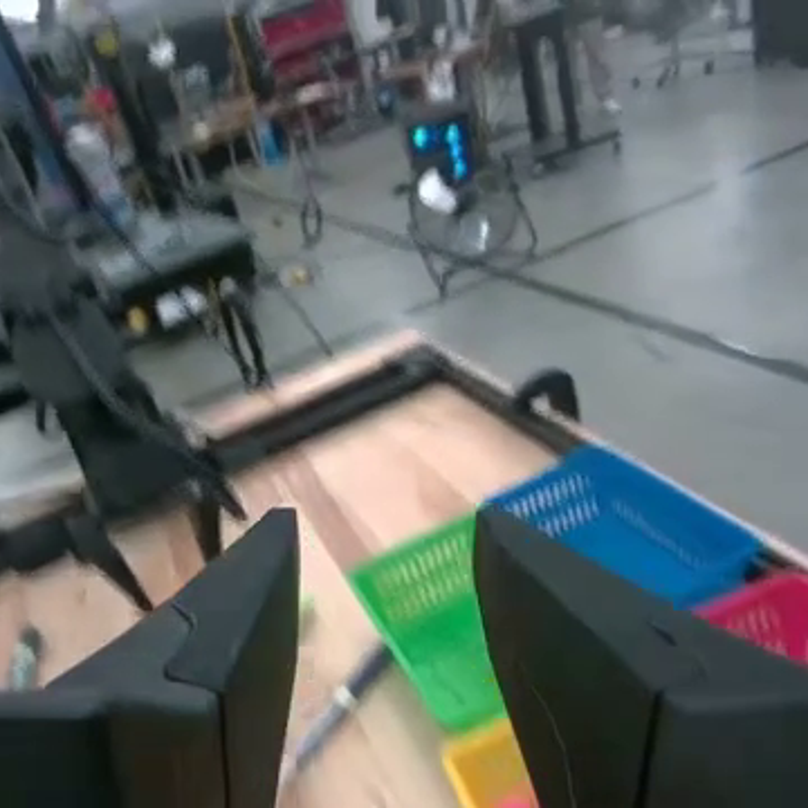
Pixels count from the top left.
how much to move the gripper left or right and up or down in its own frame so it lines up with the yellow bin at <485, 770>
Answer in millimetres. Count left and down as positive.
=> (-78, 254)
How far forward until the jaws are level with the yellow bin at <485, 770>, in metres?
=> 0.192
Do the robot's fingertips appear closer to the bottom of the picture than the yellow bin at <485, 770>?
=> no
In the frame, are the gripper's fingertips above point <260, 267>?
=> no
